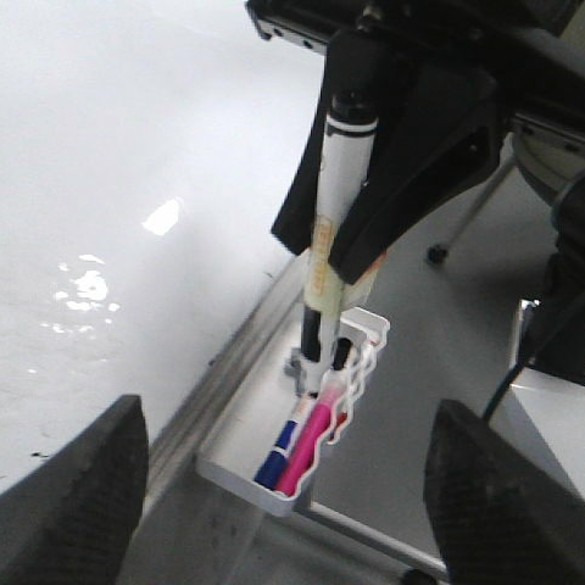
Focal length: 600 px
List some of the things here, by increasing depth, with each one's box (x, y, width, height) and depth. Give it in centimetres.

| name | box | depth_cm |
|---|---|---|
| blue marker | [255, 395, 61, 95] | 47.1 |
| white plastic tray | [196, 308, 194, 208] | 47.5 |
| pink marker | [275, 374, 71, 122] | 50.7 |

